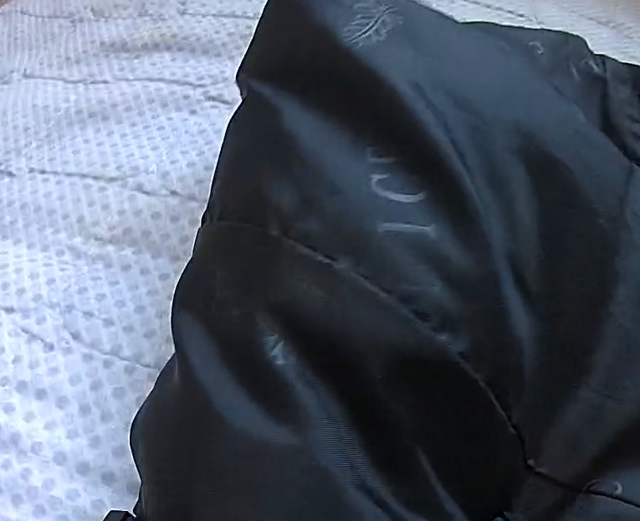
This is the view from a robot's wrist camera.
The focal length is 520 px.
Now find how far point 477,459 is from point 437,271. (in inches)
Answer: About 1.5 in.
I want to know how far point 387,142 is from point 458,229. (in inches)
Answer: About 1.0 in.
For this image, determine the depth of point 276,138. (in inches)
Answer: About 4.3 in.
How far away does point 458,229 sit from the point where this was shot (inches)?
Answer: About 3.9 in.
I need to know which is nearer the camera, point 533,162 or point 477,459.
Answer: Point 477,459.
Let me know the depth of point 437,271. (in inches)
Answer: About 3.7 in.
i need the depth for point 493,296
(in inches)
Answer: About 3.8 in.
